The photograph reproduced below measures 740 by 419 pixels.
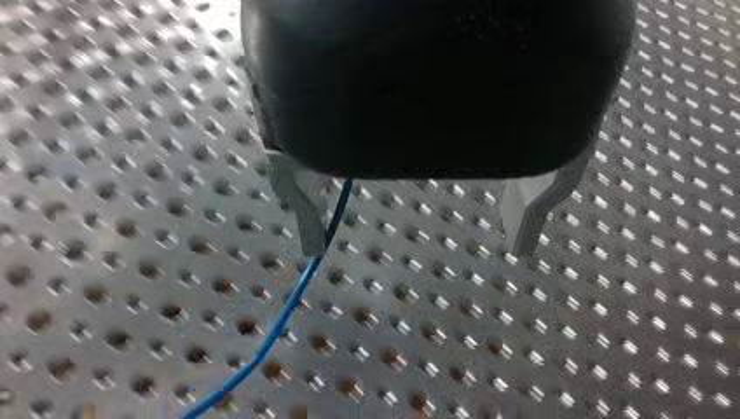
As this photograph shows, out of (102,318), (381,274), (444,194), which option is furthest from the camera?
(444,194)

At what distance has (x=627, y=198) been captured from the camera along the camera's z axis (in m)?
0.262

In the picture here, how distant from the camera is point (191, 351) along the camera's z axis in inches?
7.65

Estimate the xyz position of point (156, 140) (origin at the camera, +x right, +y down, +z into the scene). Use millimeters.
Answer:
(-94, -37, 229)

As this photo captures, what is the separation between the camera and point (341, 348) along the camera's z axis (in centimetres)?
20.3

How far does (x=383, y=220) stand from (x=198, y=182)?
80mm

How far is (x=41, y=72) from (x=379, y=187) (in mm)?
158

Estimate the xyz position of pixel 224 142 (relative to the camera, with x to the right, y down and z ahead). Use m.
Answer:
(-0.067, -0.037, 0.235)

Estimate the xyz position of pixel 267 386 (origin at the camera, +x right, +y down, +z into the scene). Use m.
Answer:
(-0.039, 0.058, 0.193)

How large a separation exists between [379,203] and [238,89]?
0.283 feet

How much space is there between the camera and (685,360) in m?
0.228

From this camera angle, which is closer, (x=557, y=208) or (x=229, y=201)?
(x=229, y=201)

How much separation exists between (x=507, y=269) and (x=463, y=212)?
32 mm

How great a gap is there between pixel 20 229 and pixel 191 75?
0.098 metres

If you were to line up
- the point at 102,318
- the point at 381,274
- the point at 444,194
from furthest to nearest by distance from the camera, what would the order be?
1. the point at 444,194
2. the point at 381,274
3. the point at 102,318

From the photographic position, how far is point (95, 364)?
7.30 inches

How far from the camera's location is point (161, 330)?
7.65 inches

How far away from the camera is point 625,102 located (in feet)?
0.957

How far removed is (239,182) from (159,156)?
3.5 centimetres

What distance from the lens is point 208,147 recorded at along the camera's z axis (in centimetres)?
23.2

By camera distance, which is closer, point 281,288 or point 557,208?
point 281,288

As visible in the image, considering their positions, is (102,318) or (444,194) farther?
(444,194)

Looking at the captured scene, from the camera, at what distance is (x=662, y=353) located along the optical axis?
0.228 metres
